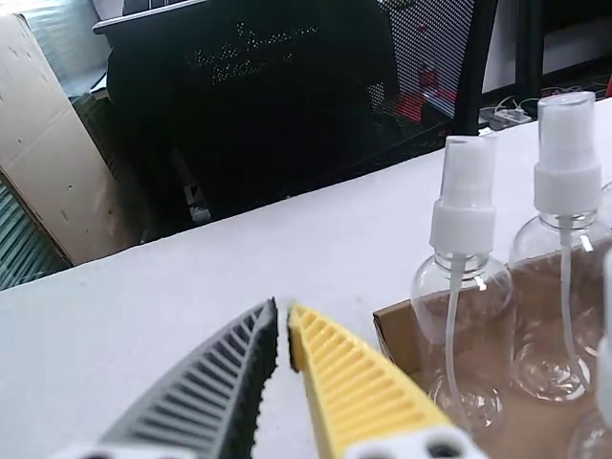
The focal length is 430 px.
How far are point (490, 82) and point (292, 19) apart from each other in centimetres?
190.0

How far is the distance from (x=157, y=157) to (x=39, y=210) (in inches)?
29.46

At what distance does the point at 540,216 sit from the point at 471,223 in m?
0.042

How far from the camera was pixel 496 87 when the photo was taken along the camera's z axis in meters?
2.142

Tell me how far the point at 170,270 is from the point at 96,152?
113.0 cm

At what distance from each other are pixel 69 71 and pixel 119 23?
1.238 metres

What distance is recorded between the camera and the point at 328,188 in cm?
46.6

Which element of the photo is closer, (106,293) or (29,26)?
(106,293)

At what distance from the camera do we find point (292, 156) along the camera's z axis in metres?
0.665

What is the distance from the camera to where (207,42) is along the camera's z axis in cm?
52.0

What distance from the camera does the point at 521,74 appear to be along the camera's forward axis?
2.044 m

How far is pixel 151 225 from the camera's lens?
160.6 cm

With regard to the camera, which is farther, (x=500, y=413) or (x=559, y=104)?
(x=500, y=413)

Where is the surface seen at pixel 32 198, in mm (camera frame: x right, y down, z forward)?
(-638, -74, 1006)

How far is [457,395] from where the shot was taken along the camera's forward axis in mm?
218

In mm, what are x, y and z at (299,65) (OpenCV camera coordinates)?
(-10, -216, 567)

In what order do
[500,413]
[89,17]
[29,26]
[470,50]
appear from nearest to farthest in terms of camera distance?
1. [500,413]
2. [470,50]
3. [29,26]
4. [89,17]

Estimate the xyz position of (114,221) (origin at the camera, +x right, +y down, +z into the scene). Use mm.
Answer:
(-599, -28, 1342)

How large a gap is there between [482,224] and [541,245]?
43mm

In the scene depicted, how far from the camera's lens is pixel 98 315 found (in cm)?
39.1

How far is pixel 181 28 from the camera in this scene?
0.501 metres

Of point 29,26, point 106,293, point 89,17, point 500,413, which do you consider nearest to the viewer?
point 500,413

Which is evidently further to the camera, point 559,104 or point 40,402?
point 40,402
